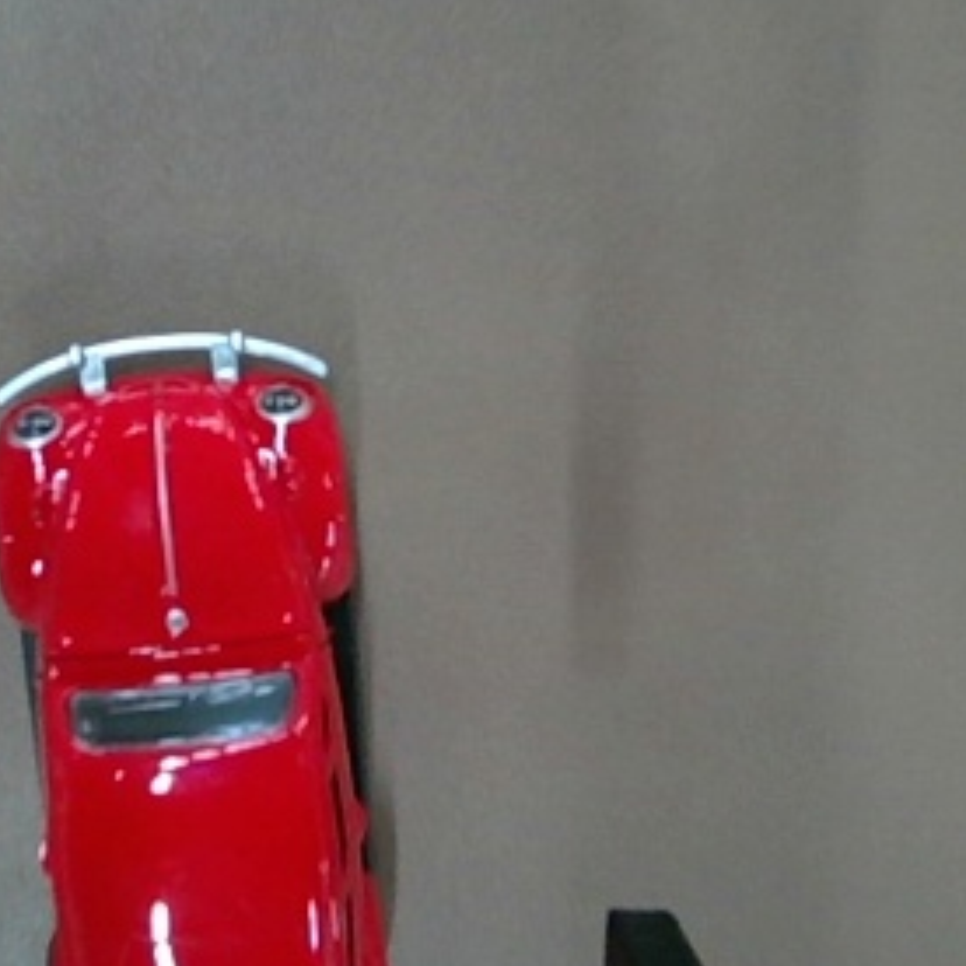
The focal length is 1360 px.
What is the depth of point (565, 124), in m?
0.185
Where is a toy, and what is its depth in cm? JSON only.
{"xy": [173, 537], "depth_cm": 16.6}
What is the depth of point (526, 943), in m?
0.199
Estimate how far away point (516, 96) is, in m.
0.184
